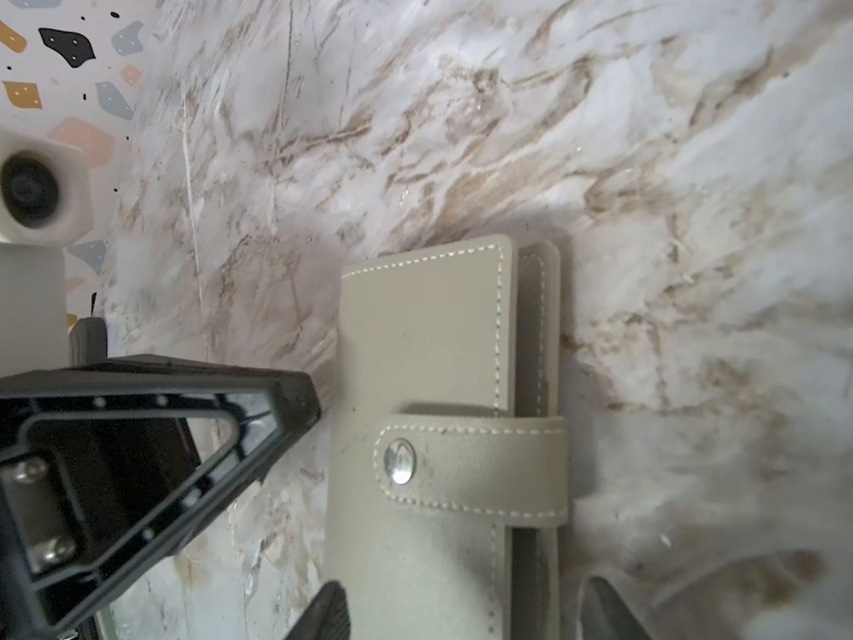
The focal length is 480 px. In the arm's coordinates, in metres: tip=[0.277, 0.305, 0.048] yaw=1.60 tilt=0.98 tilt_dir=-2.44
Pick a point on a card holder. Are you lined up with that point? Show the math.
Card holder: pixel (421, 324)
Spot straight below the gripper: (495, 593)
Gap right in the image ~ -0.019 m
Gap up in the image ~ 0.059 m
Image right, in the arm's axes = (cos(yaw), sin(yaw)) = (cos(1.60), sin(1.60)) = (-0.029, 1.000)
Image up, in the arm's axes = (-sin(yaw), cos(yaw)) = (-1.000, -0.029)
Move = gap right * image right + gap up * image up = -0.019 * (-0.029, 1.000) + 0.059 * (-1.000, -0.029) = (-0.058, -0.021) m
Goal = tip + move = (0.277, 0.305) + (-0.058, -0.021) = (0.219, 0.284) m
Length of the move = sqrt((-0.058)**2 + (-0.021)**2) = 0.062 m
Lined up (within 0.02 m)? 0.062 >= 0.02, so no
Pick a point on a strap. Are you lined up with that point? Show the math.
Strap: pixel (486, 472)
Spot straight below the gripper: (495, 593)
Gap right in the image ~ 0.002 m
Gap up in the image ~ 0.023 m
Image right, in the arm's axes = (cos(yaw), sin(yaw)) = (cos(1.60), sin(1.60)) = (-0.029, 1.000)
Image up, in the arm's axes = (-sin(yaw), cos(yaw)) = (-1.000, -0.029)
Move = gap right * image right + gap up * image up = 0.002 * (-0.029, 1.000) + 0.023 * (-1.000, -0.029) = (-0.023, 0.001) m
Goal = tip + move = (0.277, 0.305) + (-0.023, 0.001) = (0.254, 0.306) m
Length of the move = sqrt((-0.023)**2 + 0.001**2) = 0.023 m
Lined up (within 0.02 m)? 0.023 >= 0.02, so no
